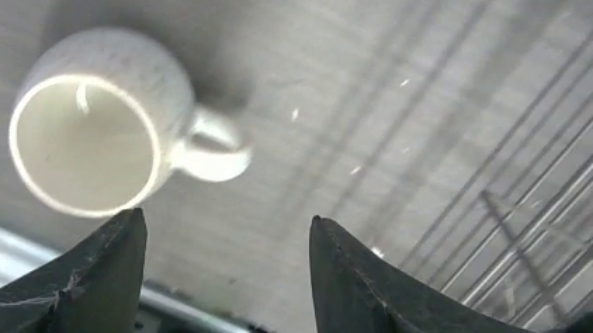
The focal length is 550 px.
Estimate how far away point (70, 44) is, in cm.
28.3
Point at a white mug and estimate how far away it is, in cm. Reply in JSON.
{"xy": [110, 120], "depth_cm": 35.8}
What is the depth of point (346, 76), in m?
0.34
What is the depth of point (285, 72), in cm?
33.8
